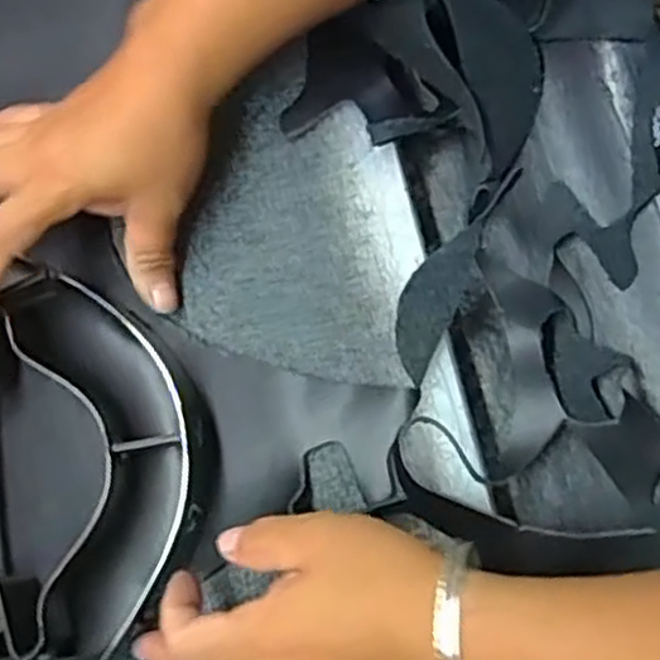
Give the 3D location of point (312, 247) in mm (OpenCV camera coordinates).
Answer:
(-9, -42, 440)

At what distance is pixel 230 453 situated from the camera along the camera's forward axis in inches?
16.80

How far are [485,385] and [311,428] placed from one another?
9.4 centimetres

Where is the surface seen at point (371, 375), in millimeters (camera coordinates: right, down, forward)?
(21, 22, 418)

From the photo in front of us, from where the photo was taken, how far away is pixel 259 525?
0.374 m

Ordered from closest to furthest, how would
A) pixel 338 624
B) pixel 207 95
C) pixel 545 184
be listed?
pixel 338 624 → pixel 207 95 → pixel 545 184

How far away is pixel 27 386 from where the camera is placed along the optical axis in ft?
1.495

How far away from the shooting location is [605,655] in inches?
11.68

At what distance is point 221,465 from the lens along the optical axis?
1.397 ft

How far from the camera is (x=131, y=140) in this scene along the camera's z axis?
0.404 meters

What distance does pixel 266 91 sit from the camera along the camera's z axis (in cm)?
46.1

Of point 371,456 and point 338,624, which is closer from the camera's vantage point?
point 338,624

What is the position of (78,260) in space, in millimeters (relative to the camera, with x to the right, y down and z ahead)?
(-134, -38, 476)

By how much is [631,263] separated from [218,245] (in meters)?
0.214

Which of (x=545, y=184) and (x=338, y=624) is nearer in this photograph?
(x=338, y=624)

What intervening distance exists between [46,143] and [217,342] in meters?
0.123

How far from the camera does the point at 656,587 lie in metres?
0.313

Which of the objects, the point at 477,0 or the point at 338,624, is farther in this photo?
the point at 477,0

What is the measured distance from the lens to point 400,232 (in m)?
0.427

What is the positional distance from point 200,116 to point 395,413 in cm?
16.9

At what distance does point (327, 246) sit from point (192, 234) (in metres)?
0.073

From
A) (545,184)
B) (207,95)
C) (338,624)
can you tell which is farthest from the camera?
(545,184)

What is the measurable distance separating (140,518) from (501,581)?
187mm
